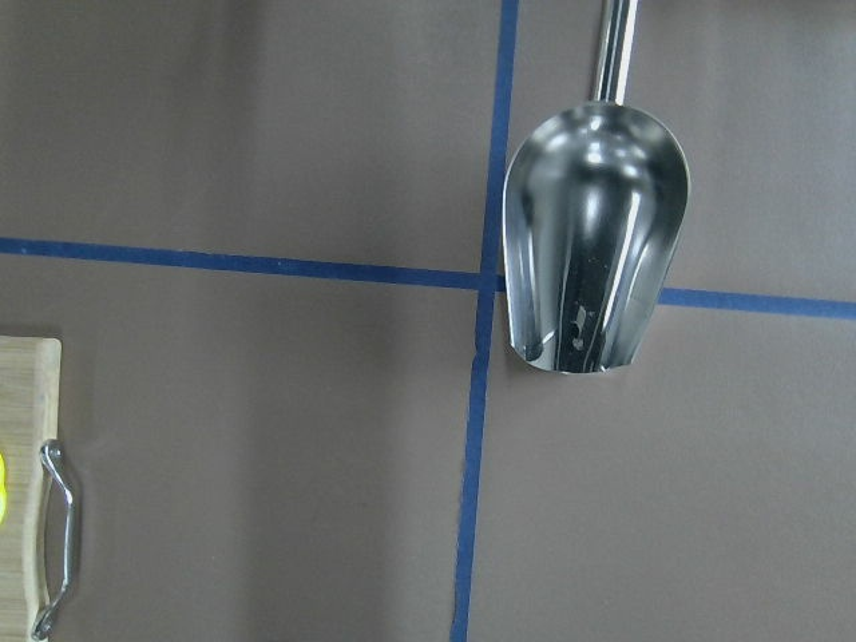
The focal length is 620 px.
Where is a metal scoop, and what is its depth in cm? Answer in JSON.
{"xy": [598, 177], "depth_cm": 33.1}
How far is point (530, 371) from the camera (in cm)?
36.9
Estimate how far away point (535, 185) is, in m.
0.335
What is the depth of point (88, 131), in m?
0.385
